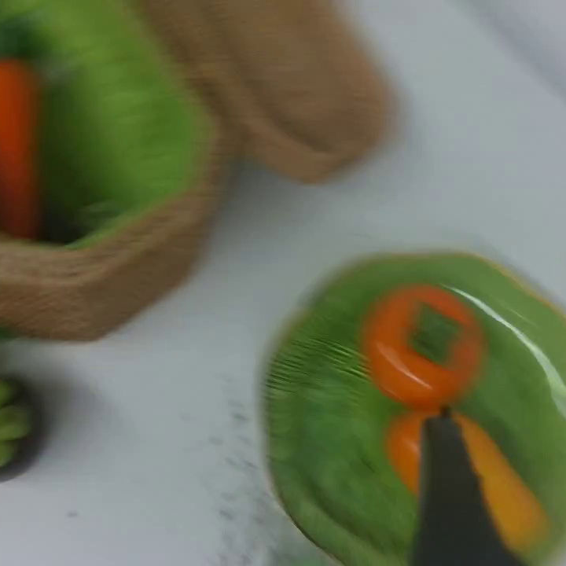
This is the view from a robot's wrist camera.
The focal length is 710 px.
Could the gripper sweep through the whole left half of the photo and hit the persimmon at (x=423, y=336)?
no
If x runs from the photo's left edge rightward, is the orange-red carrot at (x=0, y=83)'s x minus the persimmon's x negative?
yes
